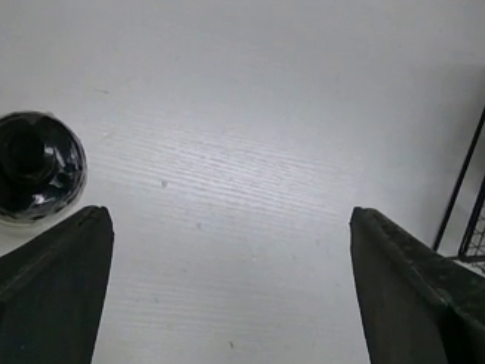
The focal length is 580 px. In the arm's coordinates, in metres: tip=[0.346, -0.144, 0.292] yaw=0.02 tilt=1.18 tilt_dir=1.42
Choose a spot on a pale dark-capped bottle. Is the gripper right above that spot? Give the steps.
Pale dark-capped bottle: pixel (25, 167)
Where the gripper would land: (92, 277)
Error right in the image: about -0.050 m
Error up in the image: about 0.045 m
Image right, in the arm's axes = (cos(yaw), sin(yaw)) = (cos(0.02), sin(0.02)) = (1.000, 0.020)
Image up, in the arm's axes = (-sin(yaw), cos(yaw)) = (-0.020, 1.000)
Move = error right * image right + error up * image up = -0.050 * (1.000, 0.020) + 0.045 * (-0.020, 1.000) = (-0.051, 0.044) m
New position = tip + move = (0.346, -0.144) + (-0.051, 0.044) = (0.295, -0.100) m
Distance to move = sqrt((-0.051)^2 + 0.044^2) = 0.067 m
Lined up (within 0.02 m)? 0.067 >= 0.02, so no
